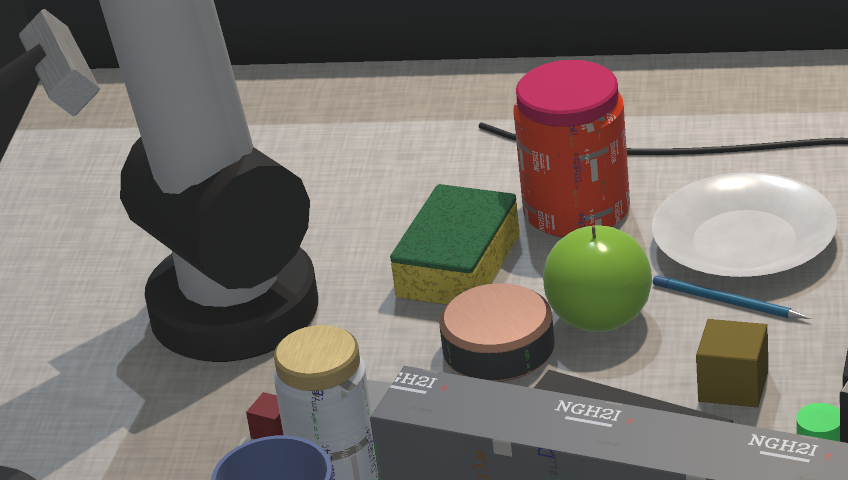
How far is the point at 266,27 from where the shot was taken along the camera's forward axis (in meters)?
2.216

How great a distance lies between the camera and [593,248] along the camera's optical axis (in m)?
1.798

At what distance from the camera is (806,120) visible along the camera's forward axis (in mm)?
2050

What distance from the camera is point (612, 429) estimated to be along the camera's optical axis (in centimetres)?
144.4

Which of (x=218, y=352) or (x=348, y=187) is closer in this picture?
(x=218, y=352)

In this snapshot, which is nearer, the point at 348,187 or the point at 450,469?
the point at 450,469

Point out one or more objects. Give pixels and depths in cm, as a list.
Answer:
- block (264, 417): 175.3 cm
- sponge (454, 243): 188.2 cm

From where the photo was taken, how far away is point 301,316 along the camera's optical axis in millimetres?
1863

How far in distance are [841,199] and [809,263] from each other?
9.2cm

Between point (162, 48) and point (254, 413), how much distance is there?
0.273m

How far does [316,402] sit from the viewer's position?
1.618 m

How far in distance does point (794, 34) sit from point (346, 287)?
19.97 inches

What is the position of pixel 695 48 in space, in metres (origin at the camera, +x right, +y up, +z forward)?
(0.244, 0.172, 2.173)

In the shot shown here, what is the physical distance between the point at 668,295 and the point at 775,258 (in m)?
0.092

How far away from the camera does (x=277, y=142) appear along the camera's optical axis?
2109 millimetres

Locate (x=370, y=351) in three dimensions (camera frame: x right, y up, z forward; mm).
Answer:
(-41, -85, 1846)

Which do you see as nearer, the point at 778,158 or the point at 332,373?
the point at 332,373

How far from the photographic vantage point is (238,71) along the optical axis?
2.217m
